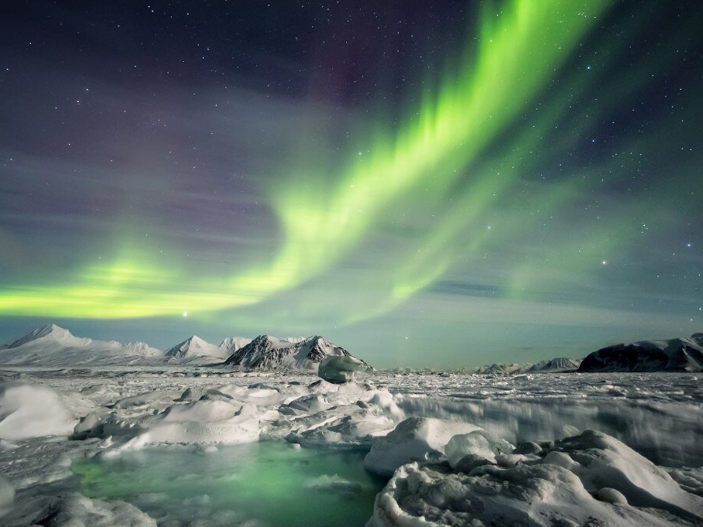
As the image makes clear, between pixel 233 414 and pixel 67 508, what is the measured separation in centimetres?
830

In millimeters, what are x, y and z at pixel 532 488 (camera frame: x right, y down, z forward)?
(1884, 2428, 3908)

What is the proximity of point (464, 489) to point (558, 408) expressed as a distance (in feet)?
23.0

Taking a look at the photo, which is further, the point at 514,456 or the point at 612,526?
the point at 514,456

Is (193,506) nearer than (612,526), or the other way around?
(612,526)

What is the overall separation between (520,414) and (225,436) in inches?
321

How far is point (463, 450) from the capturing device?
589 cm

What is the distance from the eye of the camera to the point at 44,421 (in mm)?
10107

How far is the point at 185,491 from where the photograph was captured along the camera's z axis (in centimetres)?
621

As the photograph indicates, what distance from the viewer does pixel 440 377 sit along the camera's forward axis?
172ft

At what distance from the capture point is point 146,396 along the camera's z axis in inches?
574

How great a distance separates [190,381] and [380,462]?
40.9 meters

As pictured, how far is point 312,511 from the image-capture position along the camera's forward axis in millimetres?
5555

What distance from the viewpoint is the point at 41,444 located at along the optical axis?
883 centimetres

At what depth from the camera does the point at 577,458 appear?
4717 mm

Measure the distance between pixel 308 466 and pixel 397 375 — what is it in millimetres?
53958

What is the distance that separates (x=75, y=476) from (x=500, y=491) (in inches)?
302

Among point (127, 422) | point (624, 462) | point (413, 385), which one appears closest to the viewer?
point (624, 462)

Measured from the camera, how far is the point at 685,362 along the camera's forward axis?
68.0 meters

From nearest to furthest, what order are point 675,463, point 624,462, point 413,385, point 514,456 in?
point 624,462 < point 514,456 < point 675,463 < point 413,385

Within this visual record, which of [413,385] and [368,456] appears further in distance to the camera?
[413,385]

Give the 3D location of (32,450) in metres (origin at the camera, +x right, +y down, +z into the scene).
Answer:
(-7.72, 4.61, 8.29)

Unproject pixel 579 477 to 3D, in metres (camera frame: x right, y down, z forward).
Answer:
(2.69, 2.60, 4.45)
